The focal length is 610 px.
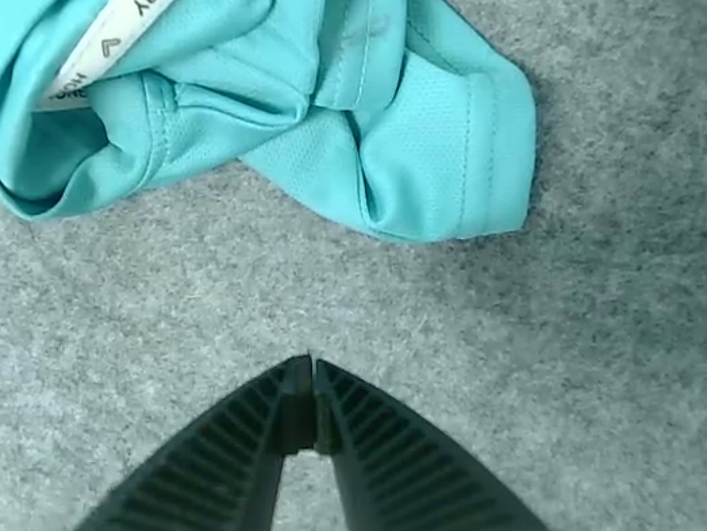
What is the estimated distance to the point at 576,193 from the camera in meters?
0.177

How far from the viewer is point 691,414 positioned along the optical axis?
0.590 feet

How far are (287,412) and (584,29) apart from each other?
0.133 meters

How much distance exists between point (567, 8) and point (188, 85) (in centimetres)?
10.6

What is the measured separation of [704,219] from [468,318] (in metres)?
0.071

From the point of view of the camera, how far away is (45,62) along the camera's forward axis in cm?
13.8

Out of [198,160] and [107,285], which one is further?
[107,285]

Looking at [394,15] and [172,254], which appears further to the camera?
[172,254]

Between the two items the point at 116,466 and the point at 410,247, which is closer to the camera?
the point at 410,247

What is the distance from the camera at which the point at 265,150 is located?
0.173 meters

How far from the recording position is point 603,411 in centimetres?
18.3

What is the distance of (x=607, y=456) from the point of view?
18.5cm

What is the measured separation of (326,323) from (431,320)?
1.30 inches

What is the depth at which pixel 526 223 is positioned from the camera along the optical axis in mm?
180

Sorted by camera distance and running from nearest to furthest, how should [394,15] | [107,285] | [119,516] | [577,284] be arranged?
[119,516]
[394,15]
[577,284]
[107,285]

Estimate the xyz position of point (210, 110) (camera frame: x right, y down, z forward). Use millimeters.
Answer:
(-38, -41, 162)

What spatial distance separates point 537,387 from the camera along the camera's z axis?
18.5 centimetres

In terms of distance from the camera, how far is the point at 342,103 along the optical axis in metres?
0.159

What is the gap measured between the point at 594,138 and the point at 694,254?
0.043 metres

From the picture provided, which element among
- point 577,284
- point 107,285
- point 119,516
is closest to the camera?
point 119,516

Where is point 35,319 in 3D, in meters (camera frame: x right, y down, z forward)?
(-0.108, 0.018, 0.207)

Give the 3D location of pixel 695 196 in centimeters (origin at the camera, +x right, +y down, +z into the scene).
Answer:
(9.6, -1.9, 17.3)

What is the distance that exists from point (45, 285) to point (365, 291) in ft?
0.355
